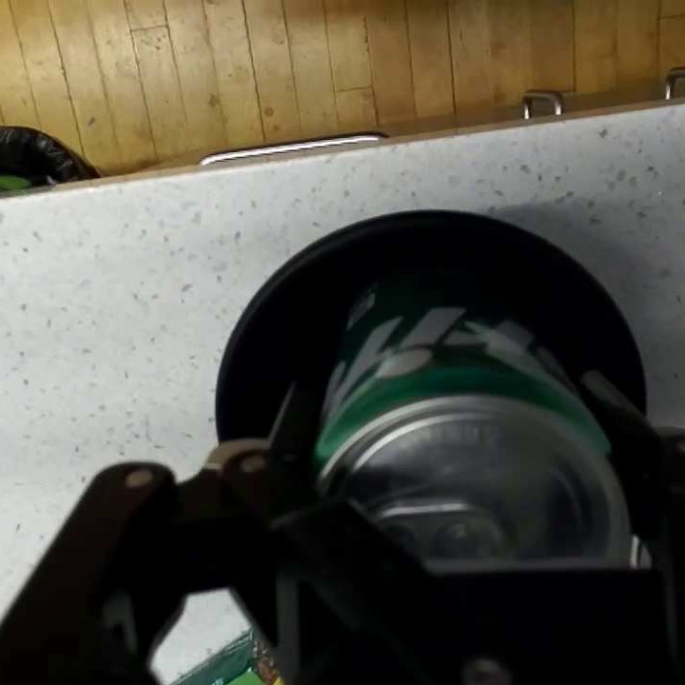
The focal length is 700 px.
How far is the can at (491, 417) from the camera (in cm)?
13.7
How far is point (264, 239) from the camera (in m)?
0.249
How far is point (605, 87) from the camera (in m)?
1.012
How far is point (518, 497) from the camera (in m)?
0.131
